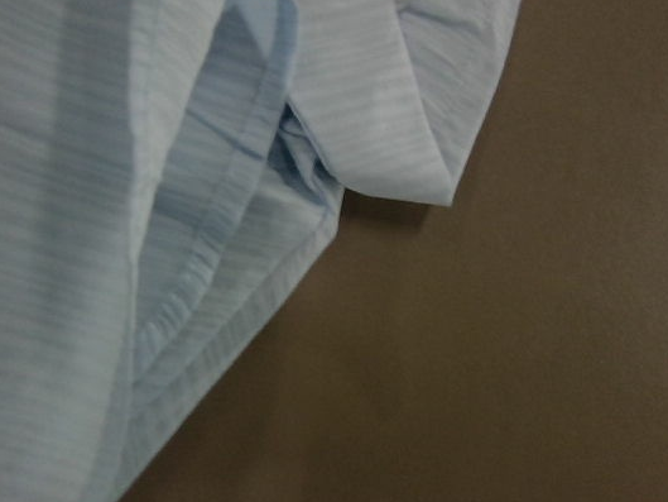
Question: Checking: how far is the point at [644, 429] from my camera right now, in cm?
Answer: 23.8cm

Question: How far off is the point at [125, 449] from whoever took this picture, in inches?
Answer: 6.4in

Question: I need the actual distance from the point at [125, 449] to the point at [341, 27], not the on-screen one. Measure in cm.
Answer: 14.6cm

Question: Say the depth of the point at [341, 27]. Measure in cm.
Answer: 19.2cm

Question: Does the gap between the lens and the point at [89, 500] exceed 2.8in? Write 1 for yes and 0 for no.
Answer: 1

